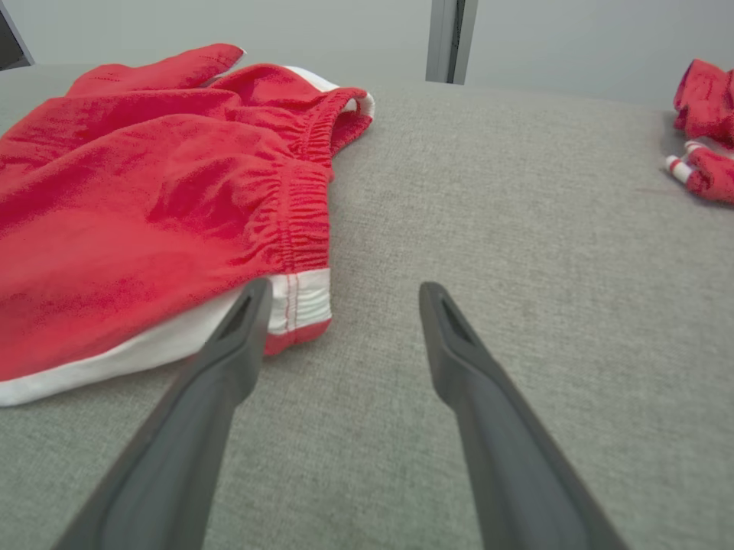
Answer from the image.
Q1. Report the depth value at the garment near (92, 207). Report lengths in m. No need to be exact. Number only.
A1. 0.18

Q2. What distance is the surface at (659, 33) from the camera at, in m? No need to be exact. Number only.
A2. 0.49

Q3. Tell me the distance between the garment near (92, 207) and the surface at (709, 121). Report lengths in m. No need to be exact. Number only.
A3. 0.34

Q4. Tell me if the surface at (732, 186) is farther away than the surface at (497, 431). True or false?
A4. true

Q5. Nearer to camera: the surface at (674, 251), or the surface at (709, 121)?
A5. surface at (674, 251)

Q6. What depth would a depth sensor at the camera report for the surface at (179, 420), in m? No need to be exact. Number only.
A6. 0.06

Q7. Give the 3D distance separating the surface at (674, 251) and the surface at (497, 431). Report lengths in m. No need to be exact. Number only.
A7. 0.17

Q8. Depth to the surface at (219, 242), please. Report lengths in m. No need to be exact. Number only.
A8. 0.16

